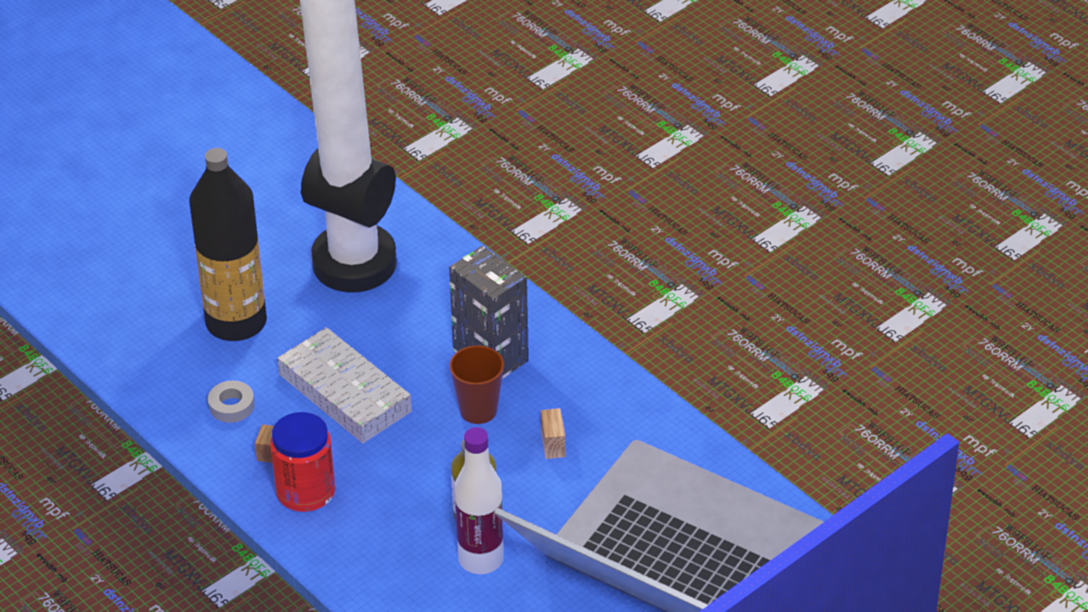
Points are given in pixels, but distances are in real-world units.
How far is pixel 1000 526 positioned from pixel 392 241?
1261 mm

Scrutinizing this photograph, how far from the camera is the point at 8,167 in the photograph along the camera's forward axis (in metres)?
4.24

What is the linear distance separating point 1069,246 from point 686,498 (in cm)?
169.7

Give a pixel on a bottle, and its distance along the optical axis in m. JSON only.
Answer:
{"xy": [478, 507], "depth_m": 3.564}

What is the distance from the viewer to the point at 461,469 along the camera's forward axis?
143.56 inches

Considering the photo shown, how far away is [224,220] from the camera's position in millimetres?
3808

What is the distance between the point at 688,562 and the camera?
364.9cm

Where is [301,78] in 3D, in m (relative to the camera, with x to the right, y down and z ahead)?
(-0.482, -0.451, 5.564)

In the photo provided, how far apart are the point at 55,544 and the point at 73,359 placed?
2.721 ft

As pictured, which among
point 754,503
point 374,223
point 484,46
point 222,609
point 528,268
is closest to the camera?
point 754,503

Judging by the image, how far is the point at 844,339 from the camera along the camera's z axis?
5.02 m

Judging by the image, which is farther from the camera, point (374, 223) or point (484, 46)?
point (484, 46)

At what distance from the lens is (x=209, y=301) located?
392.7cm

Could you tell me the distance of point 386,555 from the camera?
12.069 feet

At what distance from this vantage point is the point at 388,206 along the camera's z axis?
399.1 centimetres

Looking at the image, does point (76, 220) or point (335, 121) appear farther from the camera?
point (76, 220)

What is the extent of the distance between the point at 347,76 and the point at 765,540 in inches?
32.93

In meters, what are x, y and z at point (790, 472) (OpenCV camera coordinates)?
(0.421, 0.284, 4.792)
